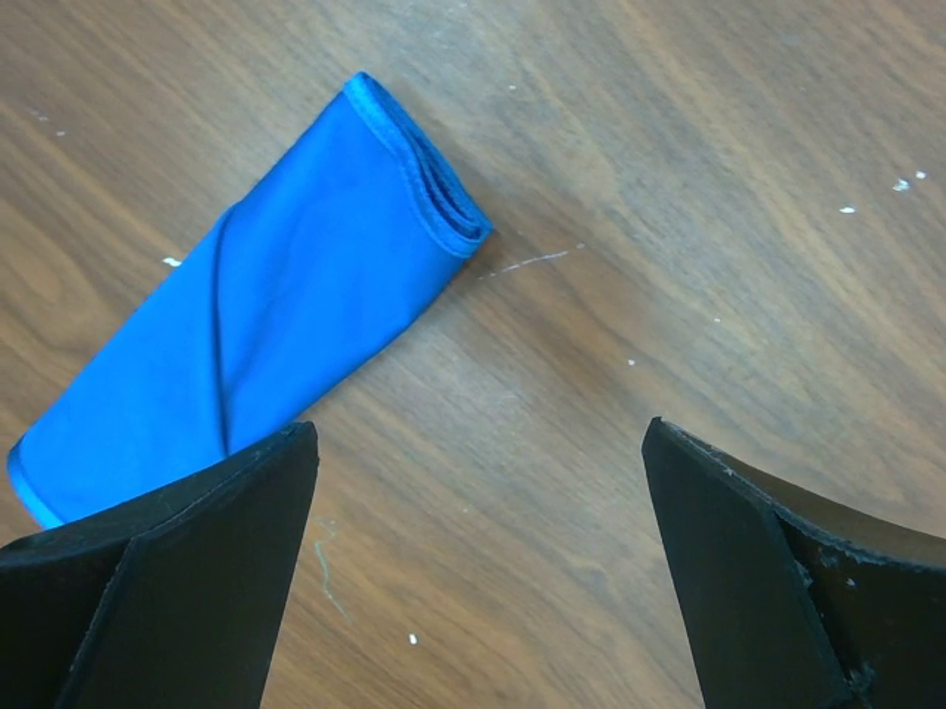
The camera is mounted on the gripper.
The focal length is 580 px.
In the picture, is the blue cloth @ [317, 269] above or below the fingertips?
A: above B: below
A
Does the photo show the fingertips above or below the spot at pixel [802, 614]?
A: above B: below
A
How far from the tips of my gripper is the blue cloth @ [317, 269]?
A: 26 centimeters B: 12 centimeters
B
